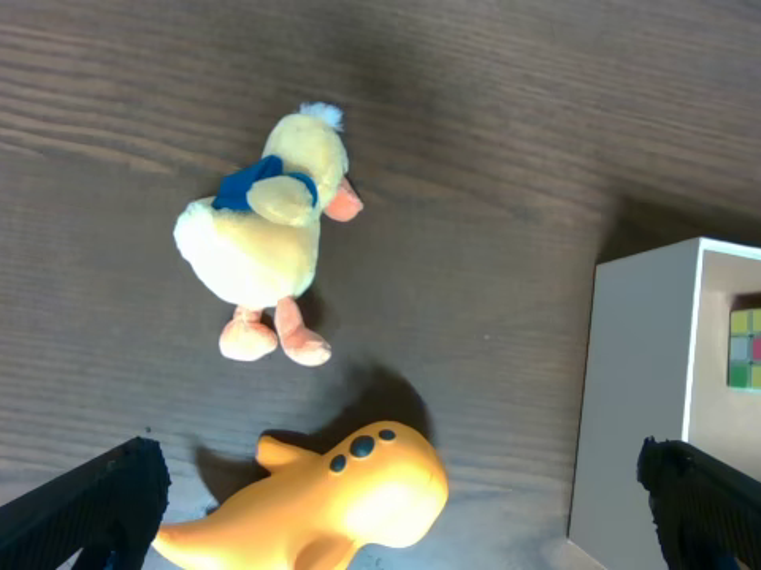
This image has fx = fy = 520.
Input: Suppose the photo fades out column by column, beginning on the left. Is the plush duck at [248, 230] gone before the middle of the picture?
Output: yes
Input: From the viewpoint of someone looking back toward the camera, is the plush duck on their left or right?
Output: right
